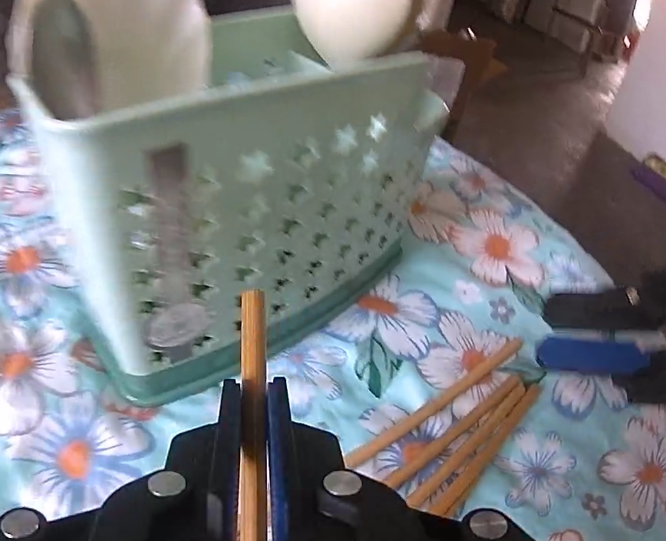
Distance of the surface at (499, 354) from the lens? ~25.1 centimetres
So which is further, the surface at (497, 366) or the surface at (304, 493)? the surface at (497, 366)
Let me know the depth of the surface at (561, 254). ~31.5 centimetres
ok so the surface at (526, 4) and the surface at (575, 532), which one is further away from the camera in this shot the surface at (526, 4)
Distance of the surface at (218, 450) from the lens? ~8.6 centimetres
